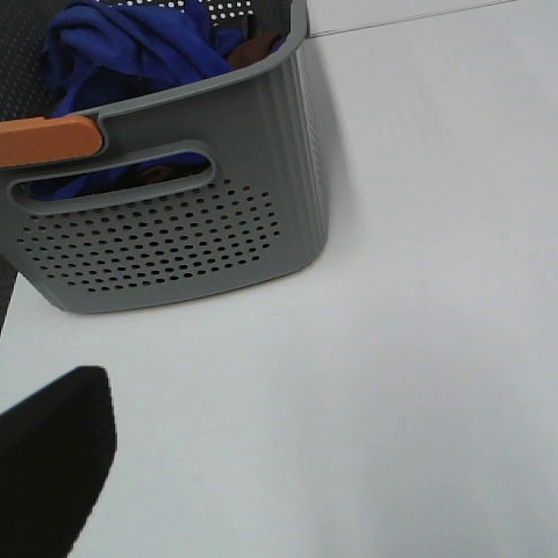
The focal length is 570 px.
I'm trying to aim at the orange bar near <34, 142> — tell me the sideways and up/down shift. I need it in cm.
left by 15.9, up by 1.9

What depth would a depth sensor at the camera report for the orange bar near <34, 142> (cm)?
30.7

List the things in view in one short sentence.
A grey plastic basket holding blue and brown cloth sits on a white surface, with an orange piece at its edge and a black shape at the lower left.

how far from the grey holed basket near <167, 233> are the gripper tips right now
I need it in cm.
29.5

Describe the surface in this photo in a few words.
a smooth, plain white surface

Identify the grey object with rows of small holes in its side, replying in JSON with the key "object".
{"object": "basket"}

